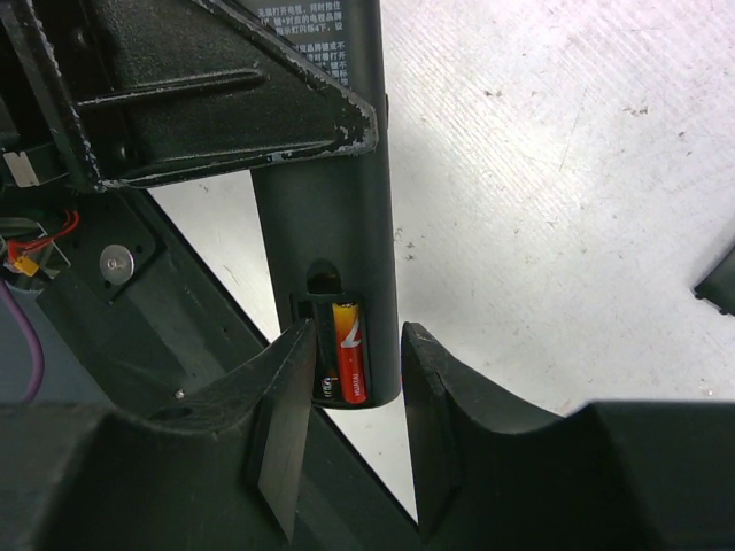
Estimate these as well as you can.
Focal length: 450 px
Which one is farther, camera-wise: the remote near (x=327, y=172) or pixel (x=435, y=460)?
the remote near (x=327, y=172)

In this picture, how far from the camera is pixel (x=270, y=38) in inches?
roughly 4.7 inches

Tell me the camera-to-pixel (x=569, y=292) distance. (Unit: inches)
roughly 10.5 inches

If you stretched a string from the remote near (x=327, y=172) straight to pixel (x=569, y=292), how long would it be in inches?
roughly 7.4 inches

